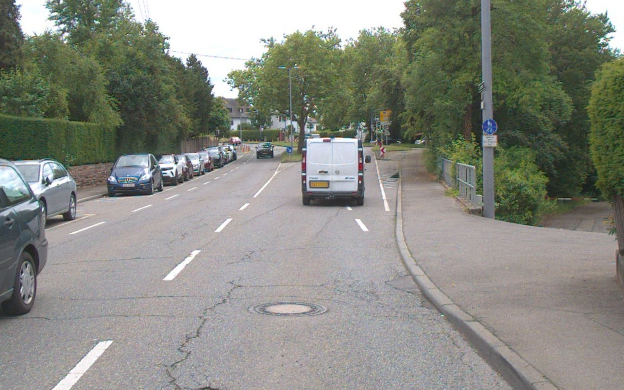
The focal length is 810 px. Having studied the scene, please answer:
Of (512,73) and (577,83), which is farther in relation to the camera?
(577,83)

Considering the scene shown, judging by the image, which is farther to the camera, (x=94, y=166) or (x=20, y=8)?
(x=94, y=166)

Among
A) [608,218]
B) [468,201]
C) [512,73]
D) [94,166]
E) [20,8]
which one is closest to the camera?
[608,218]

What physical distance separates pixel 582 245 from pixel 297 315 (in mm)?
7899

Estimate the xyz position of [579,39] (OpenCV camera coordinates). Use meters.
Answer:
(18.93, -10.50, 56.79)

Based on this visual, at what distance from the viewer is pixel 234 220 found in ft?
57.9

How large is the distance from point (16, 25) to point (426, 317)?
3069cm

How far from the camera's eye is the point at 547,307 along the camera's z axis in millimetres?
7296

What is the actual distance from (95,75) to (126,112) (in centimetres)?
317

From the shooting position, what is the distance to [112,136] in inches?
1606

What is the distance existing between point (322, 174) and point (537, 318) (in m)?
16.5

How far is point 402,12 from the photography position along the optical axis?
42.4 m

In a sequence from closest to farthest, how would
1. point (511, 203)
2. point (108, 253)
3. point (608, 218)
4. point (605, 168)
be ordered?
point (605, 168), point (608, 218), point (108, 253), point (511, 203)

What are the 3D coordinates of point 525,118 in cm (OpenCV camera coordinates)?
(1184, -404, 4477)

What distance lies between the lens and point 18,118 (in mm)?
30364

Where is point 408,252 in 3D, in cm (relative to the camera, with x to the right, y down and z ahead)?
(145, 82, 1221)

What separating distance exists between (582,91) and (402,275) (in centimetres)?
5302

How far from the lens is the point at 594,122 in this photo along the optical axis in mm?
8600

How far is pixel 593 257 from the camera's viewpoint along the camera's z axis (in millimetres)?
11476

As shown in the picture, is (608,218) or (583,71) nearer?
(608,218)

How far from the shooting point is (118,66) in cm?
4248

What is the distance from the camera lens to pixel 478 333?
263 inches

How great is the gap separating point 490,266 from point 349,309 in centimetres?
320
